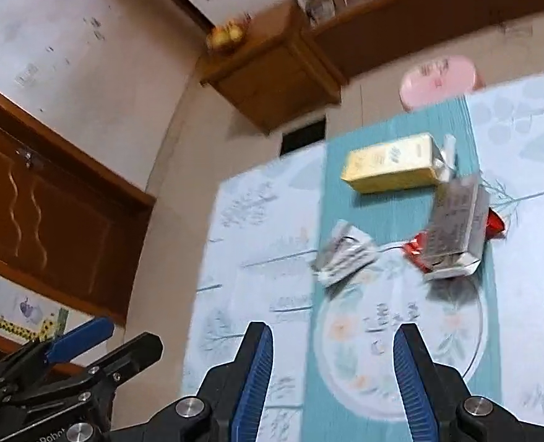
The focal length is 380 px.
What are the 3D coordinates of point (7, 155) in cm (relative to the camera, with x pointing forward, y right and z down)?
(198.5, -170.6, -43.7)

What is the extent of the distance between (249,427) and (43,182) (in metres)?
2.596

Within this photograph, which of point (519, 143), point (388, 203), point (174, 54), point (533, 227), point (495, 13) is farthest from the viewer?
point (174, 54)

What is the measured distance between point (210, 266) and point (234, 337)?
0.520ft

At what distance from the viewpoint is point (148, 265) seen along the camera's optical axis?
230.5 cm

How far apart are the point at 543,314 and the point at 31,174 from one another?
261.5cm

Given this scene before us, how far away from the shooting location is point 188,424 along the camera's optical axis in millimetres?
74

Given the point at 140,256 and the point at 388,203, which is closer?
the point at 388,203

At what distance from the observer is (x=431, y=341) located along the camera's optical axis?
375 mm

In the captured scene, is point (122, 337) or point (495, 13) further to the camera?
point (122, 337)

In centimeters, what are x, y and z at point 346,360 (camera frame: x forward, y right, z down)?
(43.1, 8.7, 16.8)

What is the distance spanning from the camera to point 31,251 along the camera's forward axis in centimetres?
202.4

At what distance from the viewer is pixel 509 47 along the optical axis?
1.288 meters

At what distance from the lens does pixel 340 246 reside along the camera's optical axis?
507 mm

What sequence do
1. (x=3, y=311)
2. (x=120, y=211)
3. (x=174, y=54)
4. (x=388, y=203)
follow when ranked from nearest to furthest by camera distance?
(x=388, y=203), (x=3, y=311), (x=120, y=211), (x=174, y=54)

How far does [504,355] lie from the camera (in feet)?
1.031

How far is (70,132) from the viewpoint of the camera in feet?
7.564

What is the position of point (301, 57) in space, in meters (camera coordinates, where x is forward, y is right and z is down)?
(1.575, 0.110, -0.720)

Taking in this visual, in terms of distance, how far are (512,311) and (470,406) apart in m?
0.333

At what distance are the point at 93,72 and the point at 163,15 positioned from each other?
1.098 metres

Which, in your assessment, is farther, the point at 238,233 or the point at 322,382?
the point at 238,233

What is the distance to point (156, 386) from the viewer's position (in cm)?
174.2

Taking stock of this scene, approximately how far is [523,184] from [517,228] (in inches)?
2.31
